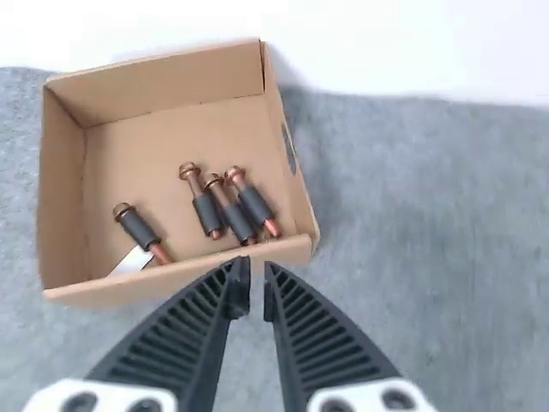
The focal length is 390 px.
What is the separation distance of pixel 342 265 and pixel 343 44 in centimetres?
19.9

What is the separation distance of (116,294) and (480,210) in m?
0.308

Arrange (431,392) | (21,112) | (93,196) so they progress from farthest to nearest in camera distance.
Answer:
(21,112) → (93,196) → (431,392)

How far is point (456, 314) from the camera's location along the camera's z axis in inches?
12.17

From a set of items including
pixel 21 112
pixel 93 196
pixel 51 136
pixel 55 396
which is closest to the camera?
pixel 55 396

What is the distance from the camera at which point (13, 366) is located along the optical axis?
11.87 inches

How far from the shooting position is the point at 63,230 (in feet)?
1.001

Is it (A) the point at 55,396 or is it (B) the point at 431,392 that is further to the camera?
(B) the point at 431,392

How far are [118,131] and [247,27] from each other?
0.517ft

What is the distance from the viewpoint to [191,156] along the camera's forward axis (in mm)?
365

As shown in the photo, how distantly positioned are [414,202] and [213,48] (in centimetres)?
22.1

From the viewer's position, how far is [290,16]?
0.331m

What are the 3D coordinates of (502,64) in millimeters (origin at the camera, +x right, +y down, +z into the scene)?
(200, -129, 354)

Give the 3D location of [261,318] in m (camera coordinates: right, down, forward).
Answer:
(-0.017, 0.090, 0.311)

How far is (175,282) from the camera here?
0.289m

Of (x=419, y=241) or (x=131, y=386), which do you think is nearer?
(x=131, y=386)

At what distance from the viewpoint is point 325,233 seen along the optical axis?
0.337 metres

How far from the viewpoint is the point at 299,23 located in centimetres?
33.6

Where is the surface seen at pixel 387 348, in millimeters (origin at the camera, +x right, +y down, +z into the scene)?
(81, 110, 301)

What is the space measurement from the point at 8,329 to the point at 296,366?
325mm

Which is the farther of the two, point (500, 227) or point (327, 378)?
point (500, 227)

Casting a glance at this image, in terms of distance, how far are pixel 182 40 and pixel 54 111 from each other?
13.0cm

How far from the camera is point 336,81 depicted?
0.395 metres
